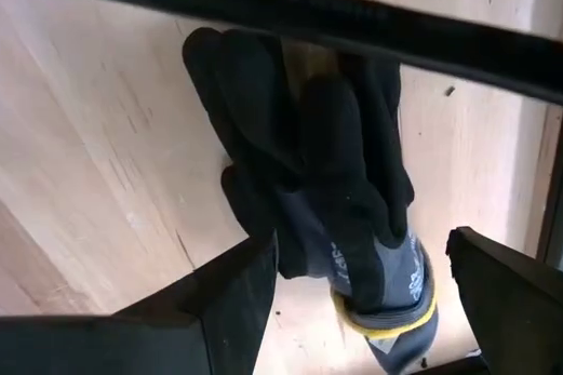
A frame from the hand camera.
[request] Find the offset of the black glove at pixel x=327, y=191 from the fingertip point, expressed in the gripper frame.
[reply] left: 1.2 centimetres, up: 1.0 centimetres, forward: 1.6 centimetres
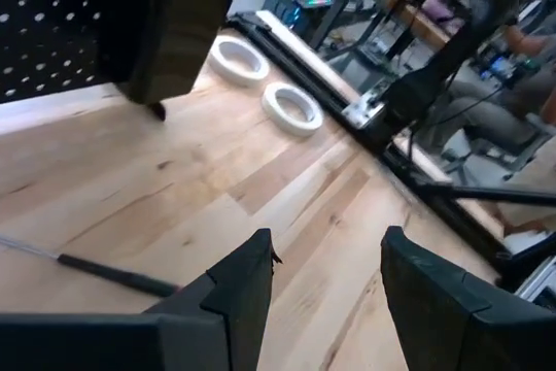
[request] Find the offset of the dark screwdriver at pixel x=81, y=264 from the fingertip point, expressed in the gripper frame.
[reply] left: 19.6 centimetres, down: 10.2 centimetres, forward: 14.7 centimetres
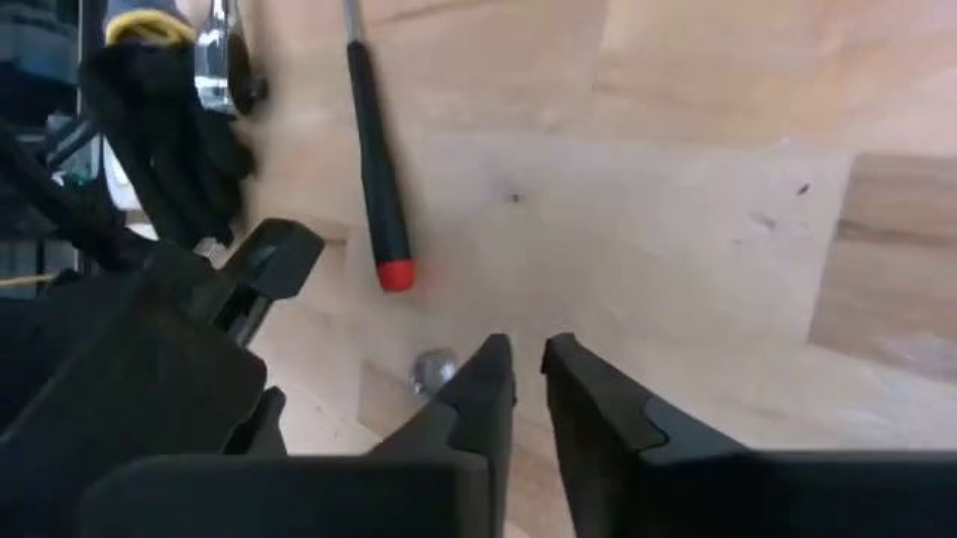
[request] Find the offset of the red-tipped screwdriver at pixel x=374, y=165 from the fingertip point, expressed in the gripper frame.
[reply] left: 5.6 centimetres, up: 2.6 centimetres, forward: 10.2 centimetres
